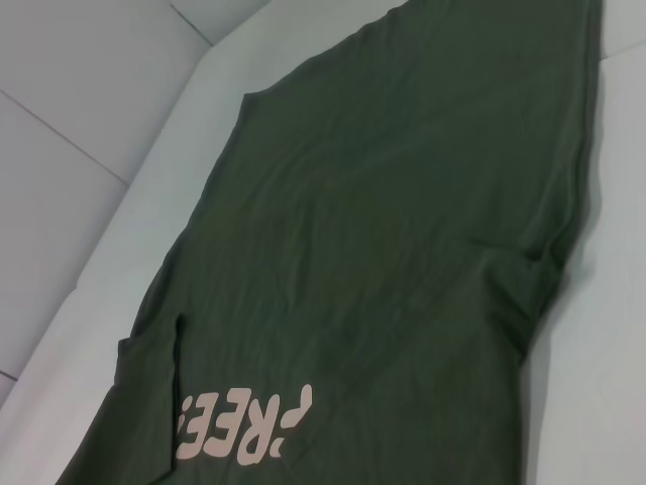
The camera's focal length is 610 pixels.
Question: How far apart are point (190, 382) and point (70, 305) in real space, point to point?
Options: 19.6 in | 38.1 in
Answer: 19.6 in

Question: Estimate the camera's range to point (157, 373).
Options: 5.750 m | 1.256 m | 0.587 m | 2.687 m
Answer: 0.587 m

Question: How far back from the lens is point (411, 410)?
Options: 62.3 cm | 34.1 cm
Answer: 34.1 cm

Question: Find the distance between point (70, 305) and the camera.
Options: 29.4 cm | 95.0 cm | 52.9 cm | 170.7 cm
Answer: 95.0 cm

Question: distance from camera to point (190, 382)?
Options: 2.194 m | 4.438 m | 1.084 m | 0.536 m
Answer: 0.536 m

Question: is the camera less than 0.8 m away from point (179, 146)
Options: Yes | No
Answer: No

